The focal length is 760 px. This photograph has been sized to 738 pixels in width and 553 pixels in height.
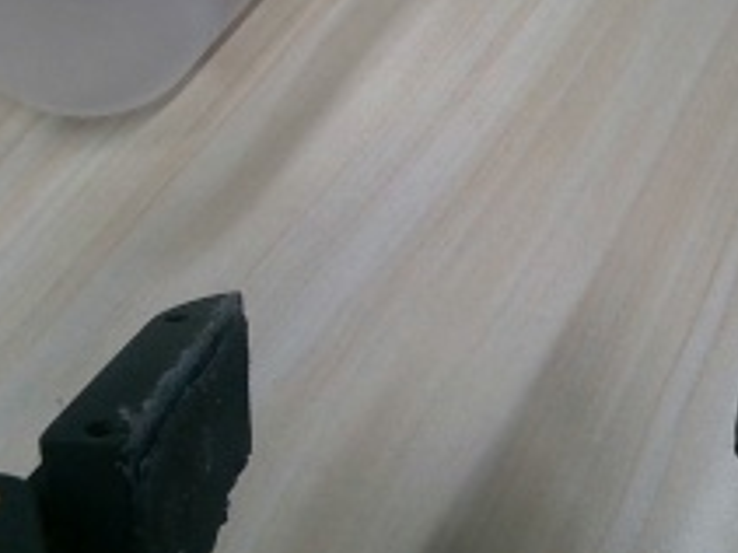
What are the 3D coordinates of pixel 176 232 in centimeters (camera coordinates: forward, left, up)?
(15.3, 3.7, 0.8)

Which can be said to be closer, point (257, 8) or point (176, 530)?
point (176, 530)

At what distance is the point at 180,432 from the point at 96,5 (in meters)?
0.081

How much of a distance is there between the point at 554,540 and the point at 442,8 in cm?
12.1

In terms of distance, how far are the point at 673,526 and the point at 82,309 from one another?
0.116 m

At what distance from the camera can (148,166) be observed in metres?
0.159

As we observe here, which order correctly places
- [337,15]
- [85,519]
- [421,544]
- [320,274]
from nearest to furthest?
[85,519]
[421,544]
[320,274]
[337,15]

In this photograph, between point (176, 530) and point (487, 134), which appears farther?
point (487, 134)

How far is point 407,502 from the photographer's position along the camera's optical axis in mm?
132

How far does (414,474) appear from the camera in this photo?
135mm

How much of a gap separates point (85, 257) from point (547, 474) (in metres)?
0.096

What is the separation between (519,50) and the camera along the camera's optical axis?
0.175 meters

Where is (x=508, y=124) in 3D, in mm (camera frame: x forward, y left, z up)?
(166, -31, 33)

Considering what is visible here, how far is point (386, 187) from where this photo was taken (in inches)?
6.24

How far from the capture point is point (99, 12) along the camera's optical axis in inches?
4.99

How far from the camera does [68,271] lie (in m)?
0.150

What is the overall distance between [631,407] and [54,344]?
0.354 feet

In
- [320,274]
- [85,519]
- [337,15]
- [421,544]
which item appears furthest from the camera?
[337,15]

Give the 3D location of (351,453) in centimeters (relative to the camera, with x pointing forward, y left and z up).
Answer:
(13.6, 0.3, -3.2)

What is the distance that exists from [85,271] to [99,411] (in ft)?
0.282

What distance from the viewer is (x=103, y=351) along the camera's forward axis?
143 millimetres

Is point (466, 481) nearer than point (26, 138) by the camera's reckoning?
Yes

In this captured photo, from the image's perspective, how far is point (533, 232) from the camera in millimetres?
155
